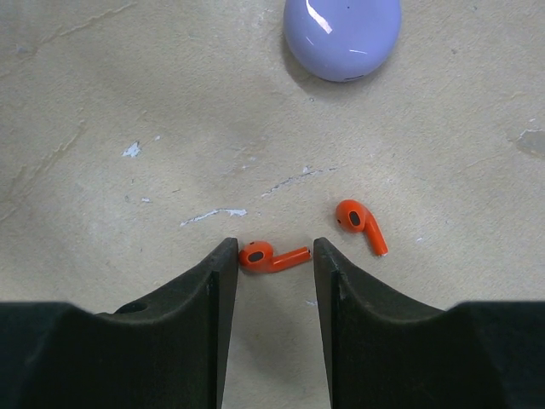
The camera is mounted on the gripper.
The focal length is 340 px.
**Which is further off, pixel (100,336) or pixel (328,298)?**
Pixel (328,298)

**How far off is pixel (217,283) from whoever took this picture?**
0.097 meters

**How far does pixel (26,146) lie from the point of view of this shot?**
0.146 meters

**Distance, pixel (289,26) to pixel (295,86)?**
0.025 meters

